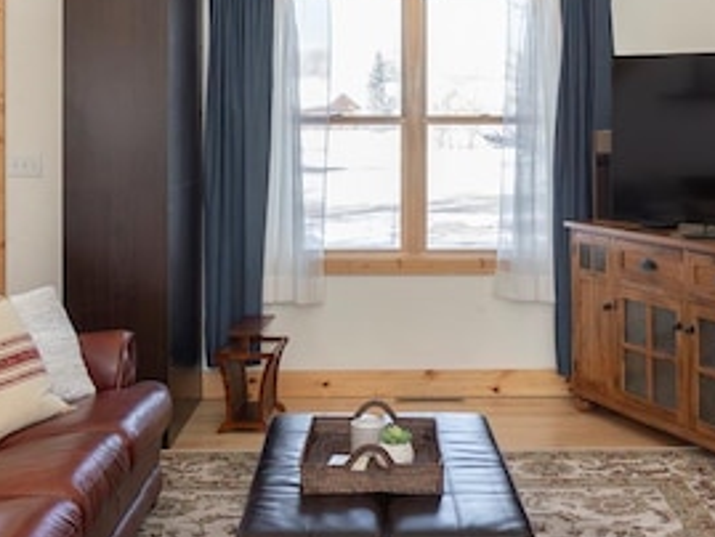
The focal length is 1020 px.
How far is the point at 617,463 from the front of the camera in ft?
13.8

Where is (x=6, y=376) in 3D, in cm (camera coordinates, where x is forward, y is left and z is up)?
(323, 107, -32)

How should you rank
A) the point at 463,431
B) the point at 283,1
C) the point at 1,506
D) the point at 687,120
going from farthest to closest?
the point at 283,1 > the point at 687,120 > the point at 463,431 > the point at 1,506

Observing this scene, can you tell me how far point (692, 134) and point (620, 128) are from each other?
345 millimetres

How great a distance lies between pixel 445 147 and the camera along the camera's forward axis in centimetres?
531

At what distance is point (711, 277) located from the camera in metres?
4.07

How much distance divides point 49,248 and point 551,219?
257cm

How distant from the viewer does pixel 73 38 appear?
14.7 feet

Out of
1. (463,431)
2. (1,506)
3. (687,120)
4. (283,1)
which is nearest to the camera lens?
(1,506)

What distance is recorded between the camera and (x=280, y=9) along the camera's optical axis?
5.16 meters

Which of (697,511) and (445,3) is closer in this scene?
(697,511)

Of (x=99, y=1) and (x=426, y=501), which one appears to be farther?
(x=99, y=1)

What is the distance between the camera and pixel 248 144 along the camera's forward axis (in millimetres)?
5132

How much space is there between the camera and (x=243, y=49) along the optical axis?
508cm

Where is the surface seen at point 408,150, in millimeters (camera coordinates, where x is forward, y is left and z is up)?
(5308, -268, 624)

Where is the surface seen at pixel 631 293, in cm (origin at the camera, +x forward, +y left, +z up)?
(453, -123, -11)

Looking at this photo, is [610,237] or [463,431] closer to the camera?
[463,431]

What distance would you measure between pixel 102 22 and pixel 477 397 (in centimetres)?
260

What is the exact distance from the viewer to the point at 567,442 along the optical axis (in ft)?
14.9

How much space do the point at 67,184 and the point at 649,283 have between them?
2593 mm

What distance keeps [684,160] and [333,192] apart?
1836 mm

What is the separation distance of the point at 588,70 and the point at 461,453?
2606mm

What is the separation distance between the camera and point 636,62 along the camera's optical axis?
14.6 feet
